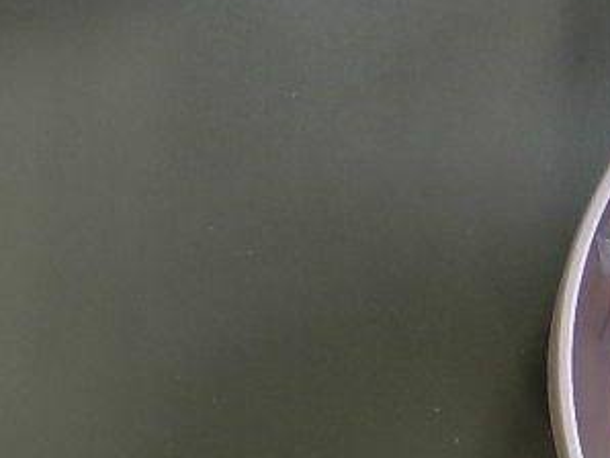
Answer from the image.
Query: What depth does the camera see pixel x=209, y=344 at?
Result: 32.8 centimetres
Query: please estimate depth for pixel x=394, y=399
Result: 32.4 centimetres
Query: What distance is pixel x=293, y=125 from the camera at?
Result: 34.5 centimetres
